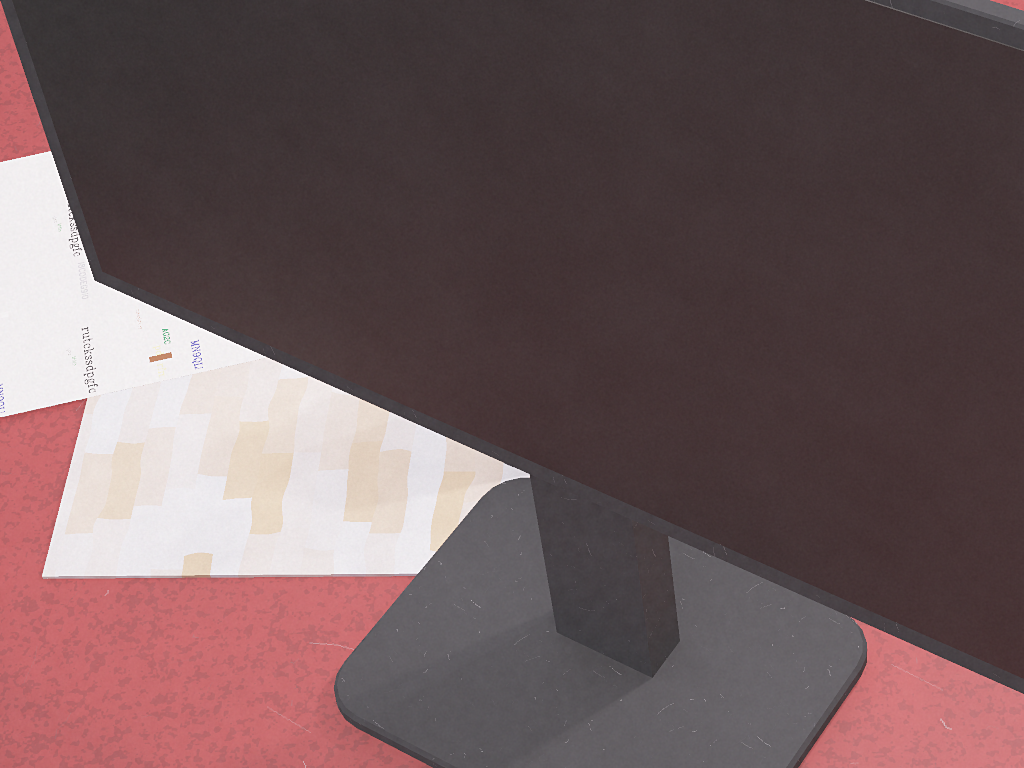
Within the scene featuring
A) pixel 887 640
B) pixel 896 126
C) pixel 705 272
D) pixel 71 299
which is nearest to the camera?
pixel 896 126

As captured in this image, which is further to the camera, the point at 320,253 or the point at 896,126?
the point at 320,253

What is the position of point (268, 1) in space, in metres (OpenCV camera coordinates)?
(-0.096, -0.150, 1.009)

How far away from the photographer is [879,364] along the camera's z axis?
37.03 inches

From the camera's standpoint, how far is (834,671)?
3.983 feet

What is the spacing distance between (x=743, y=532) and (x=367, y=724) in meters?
0.248

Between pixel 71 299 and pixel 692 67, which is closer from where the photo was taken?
pixel 692 67

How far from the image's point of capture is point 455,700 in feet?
4.030

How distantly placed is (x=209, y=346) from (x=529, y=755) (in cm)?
34.2

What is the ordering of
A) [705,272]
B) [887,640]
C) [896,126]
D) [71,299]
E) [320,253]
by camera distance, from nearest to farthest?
[896,126] < [705,272] < [320,253] < [887,640] < [71,299]

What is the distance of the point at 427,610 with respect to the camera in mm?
1267

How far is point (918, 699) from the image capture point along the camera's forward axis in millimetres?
1212

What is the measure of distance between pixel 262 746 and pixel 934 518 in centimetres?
39.8

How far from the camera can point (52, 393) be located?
141.1 centimetres

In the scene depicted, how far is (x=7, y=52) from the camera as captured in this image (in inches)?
63.78

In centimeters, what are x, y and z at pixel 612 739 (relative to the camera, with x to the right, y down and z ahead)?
(4.7, 16.7, 120.3)

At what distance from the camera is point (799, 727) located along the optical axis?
1.195 metres

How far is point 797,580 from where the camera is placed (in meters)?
1.073

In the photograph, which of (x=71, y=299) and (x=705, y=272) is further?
(x=71, y=299)

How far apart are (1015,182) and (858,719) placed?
0.436 meters

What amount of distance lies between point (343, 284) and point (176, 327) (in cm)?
33.2

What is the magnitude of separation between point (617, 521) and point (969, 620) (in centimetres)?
18.7

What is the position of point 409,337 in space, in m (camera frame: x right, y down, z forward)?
(-0.045, -0.020, 1.120)
